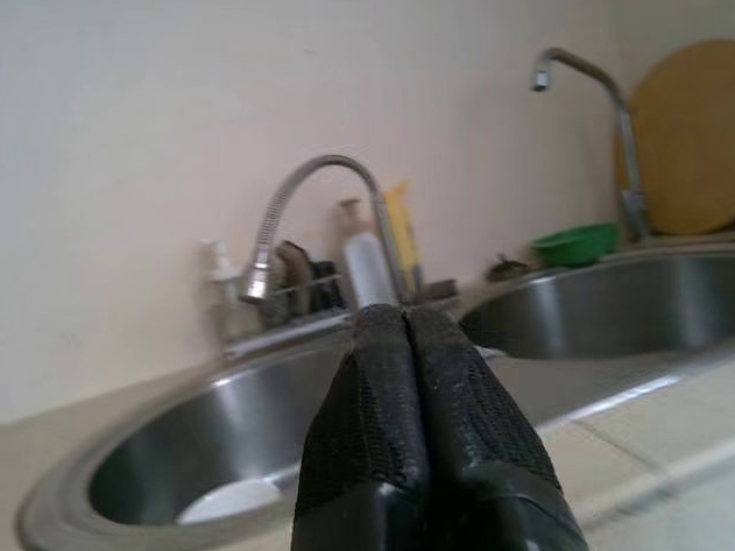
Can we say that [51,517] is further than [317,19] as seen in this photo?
No

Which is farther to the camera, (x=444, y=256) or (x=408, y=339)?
(x=444, y=256)

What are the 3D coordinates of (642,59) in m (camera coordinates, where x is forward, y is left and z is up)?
(0.786, -0.468, 0.368)

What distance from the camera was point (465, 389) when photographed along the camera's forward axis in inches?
2.59

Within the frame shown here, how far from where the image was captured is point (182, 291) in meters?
0.692

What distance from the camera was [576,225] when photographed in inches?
32.50

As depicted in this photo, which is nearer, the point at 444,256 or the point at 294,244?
the point at 294,244

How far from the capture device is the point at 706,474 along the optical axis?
23.6cm

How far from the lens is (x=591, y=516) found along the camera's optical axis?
0.225 meters

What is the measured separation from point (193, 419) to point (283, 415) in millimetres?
109

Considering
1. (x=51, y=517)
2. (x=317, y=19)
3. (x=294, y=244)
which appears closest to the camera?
(x=51, y=517)

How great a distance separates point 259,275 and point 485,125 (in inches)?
19.98

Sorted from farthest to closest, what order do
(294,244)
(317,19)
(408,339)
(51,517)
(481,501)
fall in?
(317,19) → (294,244) → (51,517) → (408,339) → (481,501)

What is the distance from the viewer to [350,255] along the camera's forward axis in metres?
0.684

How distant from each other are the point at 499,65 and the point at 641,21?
246 millimetres

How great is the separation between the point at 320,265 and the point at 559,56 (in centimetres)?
47.4

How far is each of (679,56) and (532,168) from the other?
0.277 m

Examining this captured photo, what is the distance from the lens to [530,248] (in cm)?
80.6

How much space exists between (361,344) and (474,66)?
829 mm

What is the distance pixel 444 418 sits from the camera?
0.205ft

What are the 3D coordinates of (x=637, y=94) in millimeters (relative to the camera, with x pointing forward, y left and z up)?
(779, -455, 305)

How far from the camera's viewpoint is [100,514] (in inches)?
14.69

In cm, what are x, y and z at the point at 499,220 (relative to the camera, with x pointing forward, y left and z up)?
(79.8, -22.3, 9.3)
